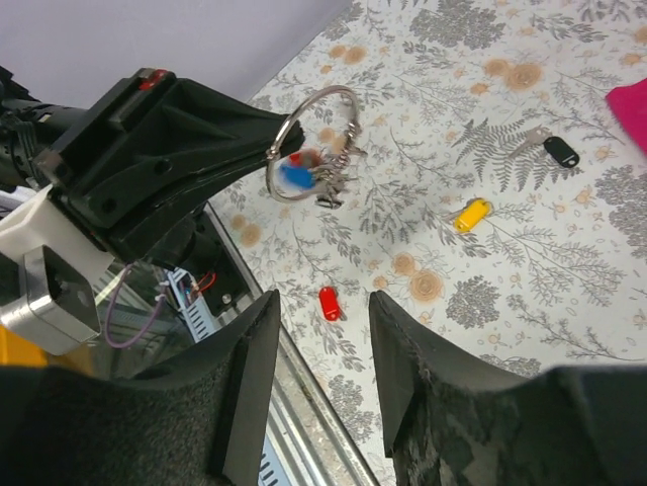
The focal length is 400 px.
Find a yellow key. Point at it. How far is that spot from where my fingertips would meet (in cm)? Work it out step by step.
Where the fingertips would meet: at (325, 297), depth ≈ 14.9 cm
Yellow key: at (479, 208), depth ≈ 48.3 cm
Forward = object depth − fingertip depth = 48.3 − 14.9 = 33.4 cm
Right of the fingertips ≈ 18.7 cm
Down from the fingertips ≈ -6.7 cm
Total distance = √(forward² + right² + down²) = √(33.4² + 18.7² + (-6.7)²) = 38.9 cm
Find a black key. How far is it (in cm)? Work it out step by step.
Location: (560, 151)
Opposite edges: (548, 138), (574, 165)
Span in pixels = √((574 − 548)² + (165 − 138)²) = 37 px
Real span ≈ 4.5 cm
Distance from the camera = focal length × real span / span in pixels = 400 × 4.5 / 37 = 48.6 cm
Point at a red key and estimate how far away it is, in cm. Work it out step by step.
Location: (331, 308)
Opposite edges: (324, 287), (335, 320)
Span in pixels = √((335 − 324)² + (320 − 287)²) = 35 px
Real span ≈ 4.8 cm
Distance from the camera = focal length × real span / span in pixels = 400 × 4.8 / 35 = 54.9 cm
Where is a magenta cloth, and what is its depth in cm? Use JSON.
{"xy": [628, 100], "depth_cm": 44.3}
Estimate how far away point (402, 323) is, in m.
0.11
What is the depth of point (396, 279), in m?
0.50
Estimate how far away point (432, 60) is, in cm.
60.0
